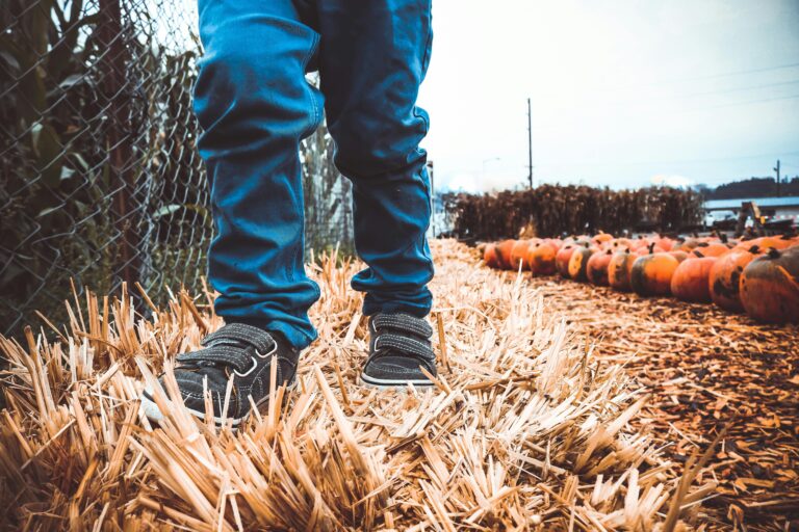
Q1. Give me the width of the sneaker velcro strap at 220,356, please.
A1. 2 centimeters

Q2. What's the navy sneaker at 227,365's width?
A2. 8 centimeters

